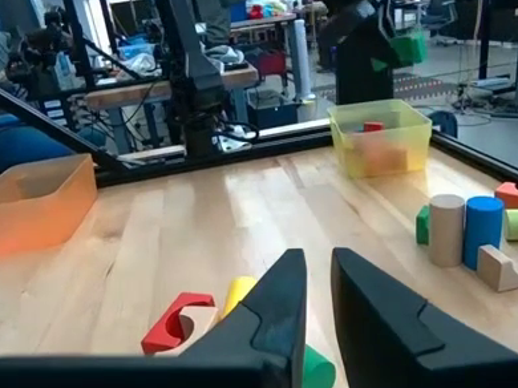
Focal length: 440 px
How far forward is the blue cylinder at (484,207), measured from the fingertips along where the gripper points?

24.3cm

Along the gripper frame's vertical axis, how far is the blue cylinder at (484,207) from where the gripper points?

down 7.8cm

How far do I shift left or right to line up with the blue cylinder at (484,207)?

right 16.7cm

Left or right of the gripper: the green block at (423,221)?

right

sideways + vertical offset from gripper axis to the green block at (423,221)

right 13.8cm, then down 11.4cm

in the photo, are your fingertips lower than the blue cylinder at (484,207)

yes

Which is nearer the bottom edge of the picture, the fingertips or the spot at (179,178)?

the fingertips

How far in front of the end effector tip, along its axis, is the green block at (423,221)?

30.0cm

